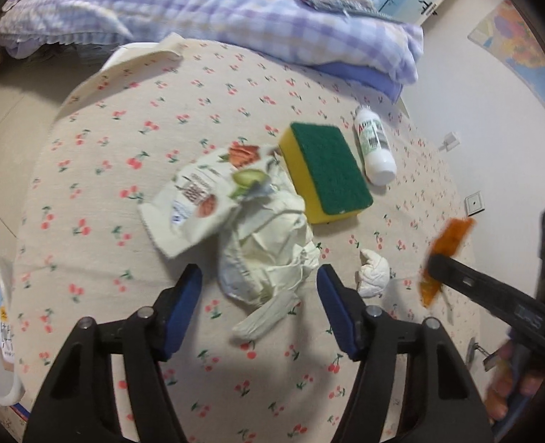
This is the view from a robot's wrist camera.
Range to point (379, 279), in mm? about 168 millimeters
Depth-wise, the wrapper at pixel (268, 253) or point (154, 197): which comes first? the wrapper at pixel (268, 253)
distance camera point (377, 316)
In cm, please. about 7.2 centimeters
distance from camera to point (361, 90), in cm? about 30.8 centimeters
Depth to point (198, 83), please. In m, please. about 0.188 meters
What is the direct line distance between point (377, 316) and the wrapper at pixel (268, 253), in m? about 0.059 meters
